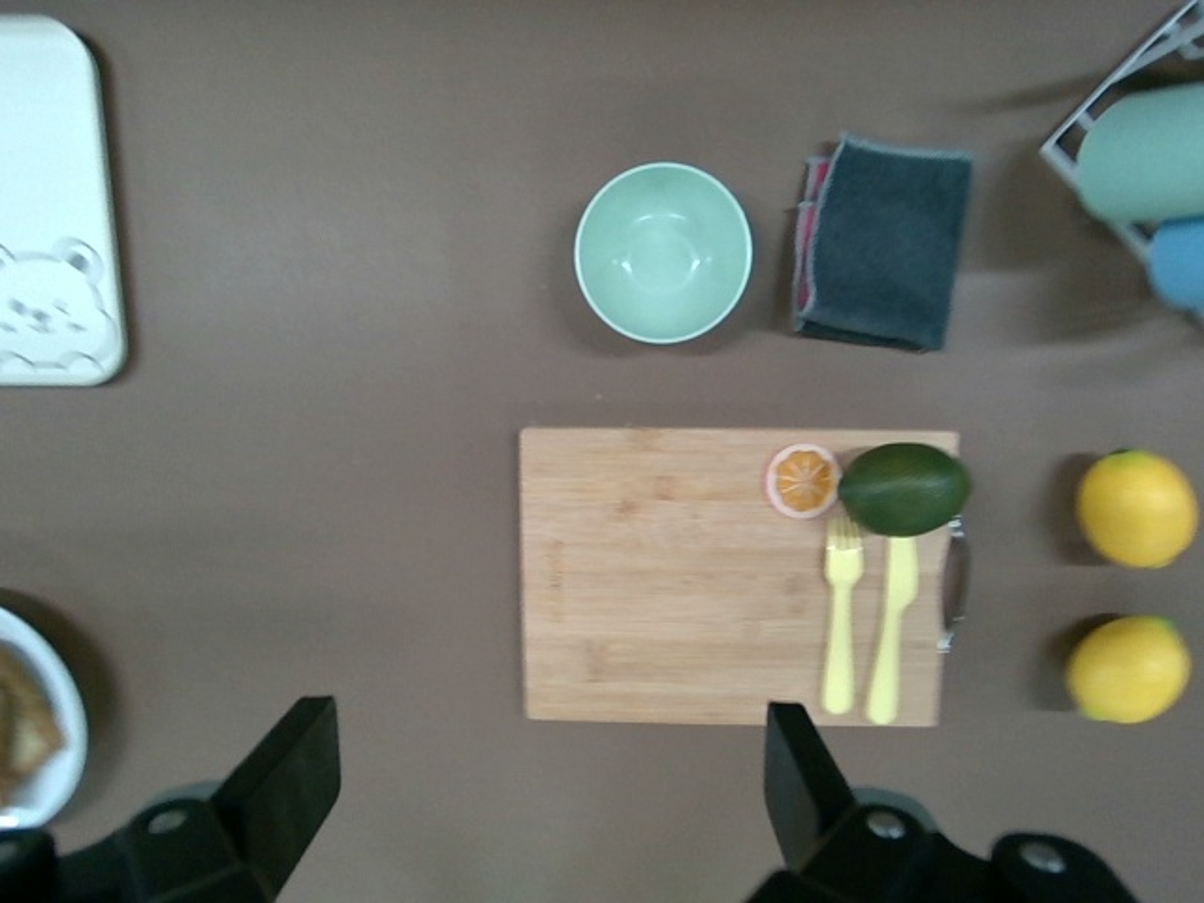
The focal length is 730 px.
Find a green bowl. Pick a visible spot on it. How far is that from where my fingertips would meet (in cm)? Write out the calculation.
Where the fingertips would meet: pixel (558, 719), depth: about 16.4 cm
Green bowl: pixel (663, 253), depth: about 53.6 cm
Ahead = object depth - fingertip depth = 53.6 - 16.4 = 37.2 cm
Right of the fingertips: about 5.2 cm
Down from the fingertips: about -20.8 cm
Straight-line distance = sqrt(ahead^2 + right^2 + down^2) = sqrt(37.2^2 + 5.2^2 + (-20.8)^2) = 42.9 cm
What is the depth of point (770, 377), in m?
0.556
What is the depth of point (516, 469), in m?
0.576
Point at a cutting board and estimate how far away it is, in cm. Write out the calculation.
Position in the image: (674, 597)
Edges: (738, 431), (738, 723)
Apparent span = 723 - 431 = 292 px
Real span: about 23.6 cm
Depth = focal length * real span / apparent span = 730 * 23.6 / 292 = 59.0 cm
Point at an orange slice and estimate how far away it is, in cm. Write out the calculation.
Position in the image: (804, 471)
Edges: (803, 444), (803, 518)
Apparent span = 518 - 444 = 74 px
Real span: about 5.6 cm
Depth = focal length * real span / apparent span = 730 * 5.6 / 74 = 55.2 cm
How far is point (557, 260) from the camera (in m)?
0.551
